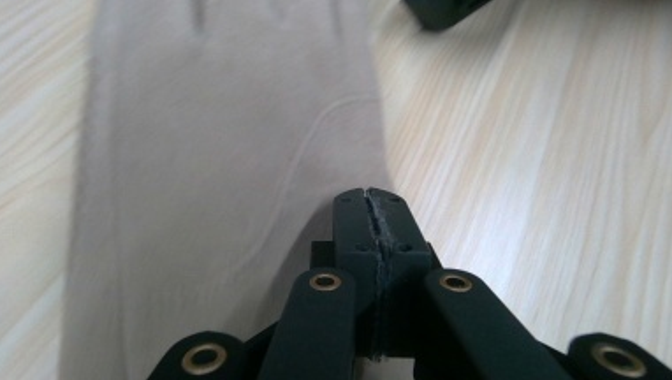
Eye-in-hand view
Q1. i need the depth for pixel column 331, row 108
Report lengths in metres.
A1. 0.142 m

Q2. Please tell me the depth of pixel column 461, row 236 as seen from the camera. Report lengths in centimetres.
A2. 13.4 cm

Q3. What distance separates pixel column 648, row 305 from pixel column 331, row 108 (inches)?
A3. 5.2 in

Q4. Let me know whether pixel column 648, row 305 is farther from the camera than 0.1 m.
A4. Yes

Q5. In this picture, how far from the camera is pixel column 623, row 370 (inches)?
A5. 2.1 in

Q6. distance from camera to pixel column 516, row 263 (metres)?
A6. 0.133 m

